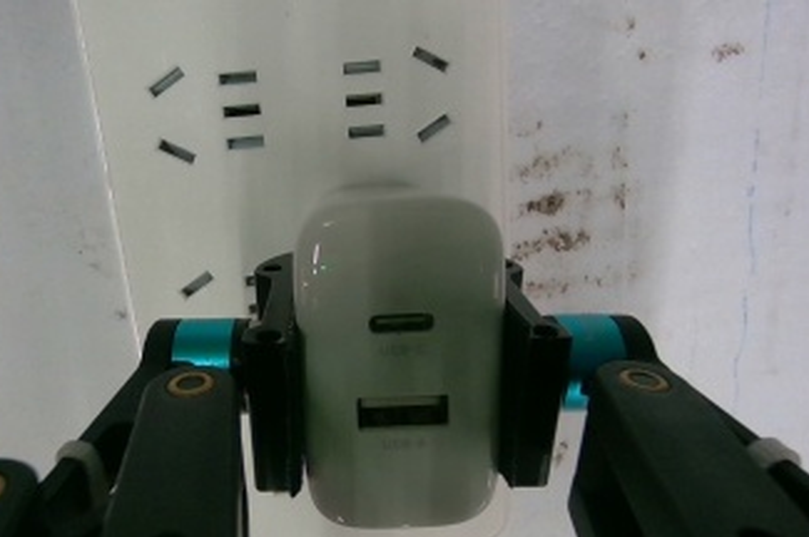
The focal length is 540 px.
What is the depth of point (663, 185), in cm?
14.9
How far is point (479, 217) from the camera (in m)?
0.084
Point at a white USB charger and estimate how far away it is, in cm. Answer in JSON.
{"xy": [399, 356], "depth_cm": 8.6}
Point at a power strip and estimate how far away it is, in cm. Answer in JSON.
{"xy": [212, 150], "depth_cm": 11.2}
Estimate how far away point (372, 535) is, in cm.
12.7
